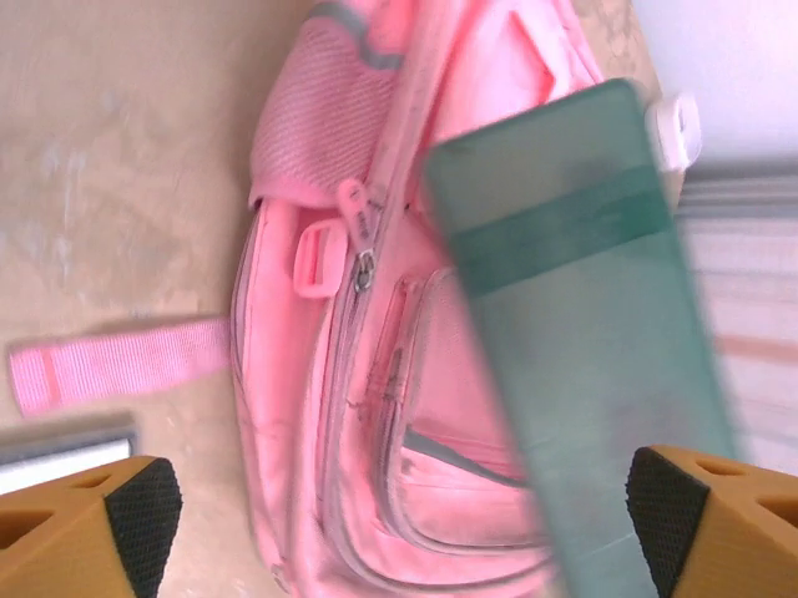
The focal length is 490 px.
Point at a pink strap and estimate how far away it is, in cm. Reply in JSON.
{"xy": [54, 374], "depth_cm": 18.4}
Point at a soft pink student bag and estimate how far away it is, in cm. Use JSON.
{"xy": [389, 491], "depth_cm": 22.0}
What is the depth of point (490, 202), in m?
0.15
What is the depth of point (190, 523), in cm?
23.2
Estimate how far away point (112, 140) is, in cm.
19.3
